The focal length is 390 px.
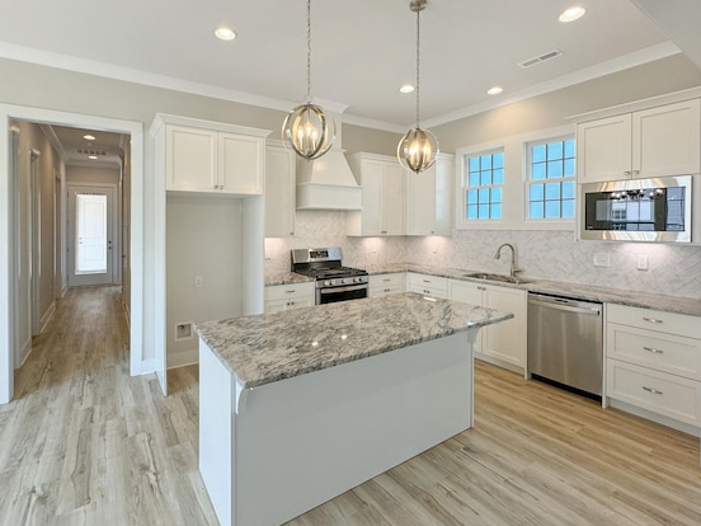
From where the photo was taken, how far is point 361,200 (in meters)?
5.03

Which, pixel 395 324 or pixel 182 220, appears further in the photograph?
pixel 182 220

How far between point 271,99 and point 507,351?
3.80 m

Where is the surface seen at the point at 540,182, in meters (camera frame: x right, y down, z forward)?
(2.09, -0.88, 4.46)

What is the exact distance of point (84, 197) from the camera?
30.0 feet

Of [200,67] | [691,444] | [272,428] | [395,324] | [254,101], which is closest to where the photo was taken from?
[272,428]

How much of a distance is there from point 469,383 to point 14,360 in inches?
163

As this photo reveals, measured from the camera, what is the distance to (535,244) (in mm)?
4428

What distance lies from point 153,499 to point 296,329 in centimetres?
122

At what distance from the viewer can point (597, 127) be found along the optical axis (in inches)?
139

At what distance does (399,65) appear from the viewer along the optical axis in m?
3.76

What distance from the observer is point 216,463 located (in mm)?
1969

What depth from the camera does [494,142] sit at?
4776 mm

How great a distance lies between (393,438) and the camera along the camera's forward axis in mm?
2423

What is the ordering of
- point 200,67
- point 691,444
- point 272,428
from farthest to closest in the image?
point 200,67 → point 691,444 → point 272,428

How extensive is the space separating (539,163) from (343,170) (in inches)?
86.8

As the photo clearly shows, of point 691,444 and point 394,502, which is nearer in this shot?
point 394,502

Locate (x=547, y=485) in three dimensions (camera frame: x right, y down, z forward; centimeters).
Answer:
(115, 131, 232)

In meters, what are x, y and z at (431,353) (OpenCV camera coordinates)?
(0.53, 0.60, 2.59)

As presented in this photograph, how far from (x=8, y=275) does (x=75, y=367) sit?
1312 mm

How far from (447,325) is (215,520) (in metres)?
1.62

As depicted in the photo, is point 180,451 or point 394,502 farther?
point 180,451

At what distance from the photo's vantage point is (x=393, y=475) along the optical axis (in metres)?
2.37
